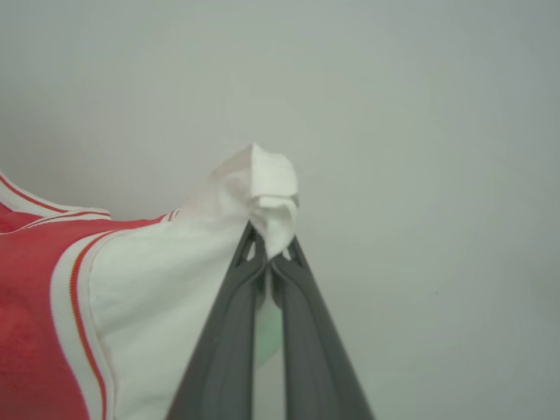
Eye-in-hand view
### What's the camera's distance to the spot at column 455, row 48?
~29.6 cm

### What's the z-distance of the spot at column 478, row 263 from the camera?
~33.9 cm

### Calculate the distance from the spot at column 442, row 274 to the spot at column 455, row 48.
~25.0 cm

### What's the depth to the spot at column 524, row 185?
~32.1 cm

